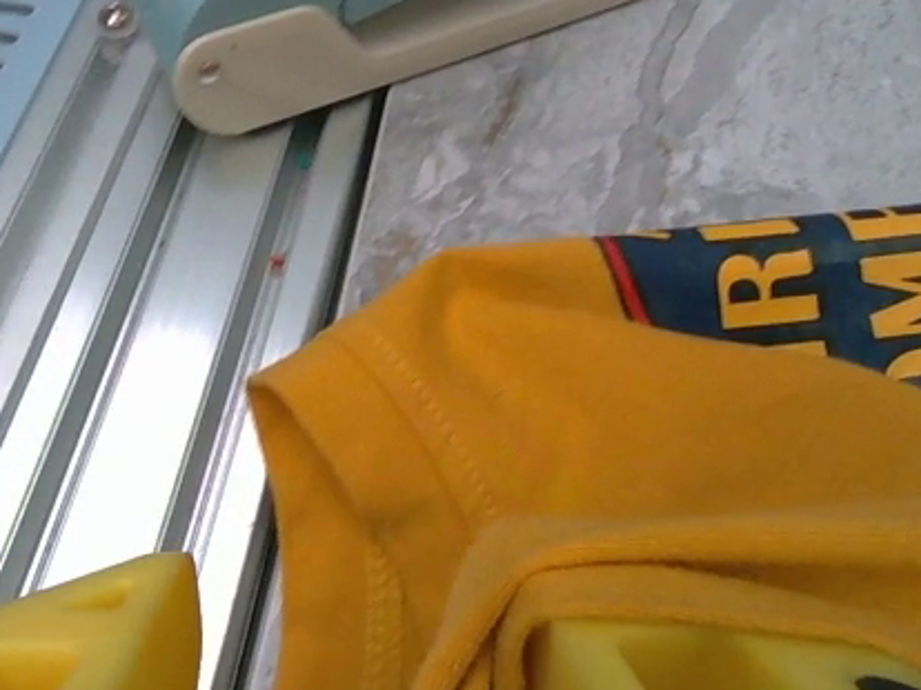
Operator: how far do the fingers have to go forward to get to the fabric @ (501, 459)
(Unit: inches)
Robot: 2.6
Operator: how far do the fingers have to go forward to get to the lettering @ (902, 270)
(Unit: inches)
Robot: 4.1
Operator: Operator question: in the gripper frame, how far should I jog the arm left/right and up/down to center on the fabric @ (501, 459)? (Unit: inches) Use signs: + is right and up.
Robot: [1.2, -1.3]
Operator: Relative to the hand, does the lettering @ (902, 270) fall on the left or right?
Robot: right
